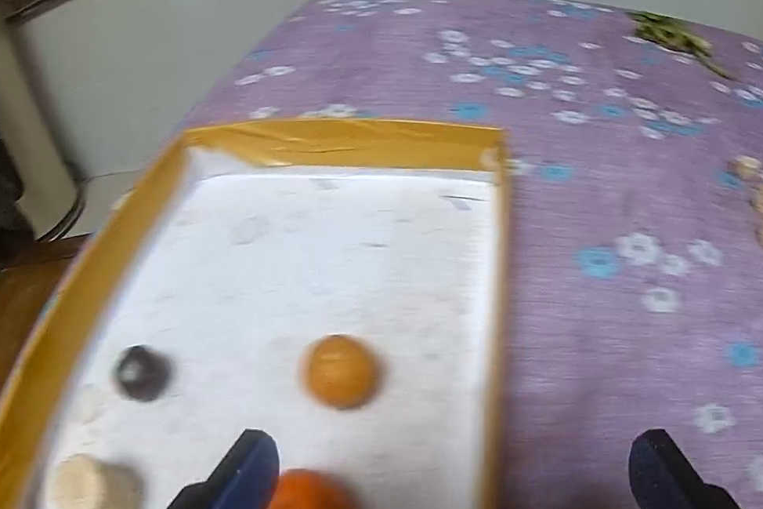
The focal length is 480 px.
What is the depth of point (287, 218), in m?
0.285
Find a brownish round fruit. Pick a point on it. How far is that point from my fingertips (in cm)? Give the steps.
Where the fingertips would meet: at (450, 426), depth ≈ 13.1 cm
Brownish round fruit: at (343, 375), depth ≈ 19.0 cm
Forward = object depth − fingertip depth = 19.0 − 13.1 = 5.9 cm
Right of the fingertips ≈ -4.4 cm
Down from the fingertips ≈ -0.4 cm
Distance = √(forward² + right² + down²) = √(5.9² + (-4.4)² + (-0.4)²) = 7.4 cm
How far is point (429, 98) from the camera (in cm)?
38.0
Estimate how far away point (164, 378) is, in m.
0.210
